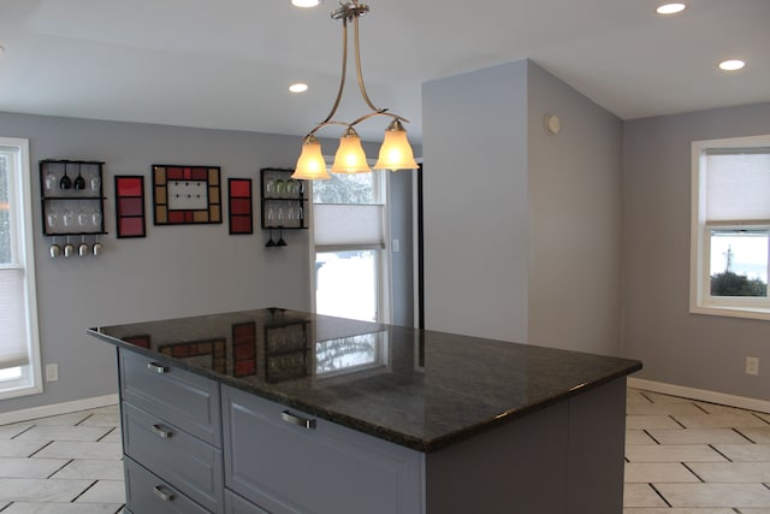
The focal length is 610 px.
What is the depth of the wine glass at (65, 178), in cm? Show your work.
Edge pixels: (64, 161), (68, 189)
Physical span: about 20.3 cm
Span in pixels = sqrt((68 - 64)^2 + (189 - 161)^2) = 28 px
Depth = focal length * physical span / span in pixels = 610 * 20.3 / 28 = 442.2 cm
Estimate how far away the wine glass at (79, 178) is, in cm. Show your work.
Edge pixels: (79, 162), (79, 191)
Physical span: about 20.4 cm
Span in pixels = 191 - 162 = 29 px
Depth = focal length * physical span / span in pixels = 610 * 20.4 / 29 = 429.1 cm
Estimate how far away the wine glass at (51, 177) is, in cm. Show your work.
Edge pixels: (49, 164), (51, 190)
Physical span: about 18.5 cm
Span in pixels = sqrt((51 - 49)^2 + (190 - 164)^2) = 26 px
Depth = focal length * physical span / span in pixels = 610 * 18.5 / 26 = 434.0 cm
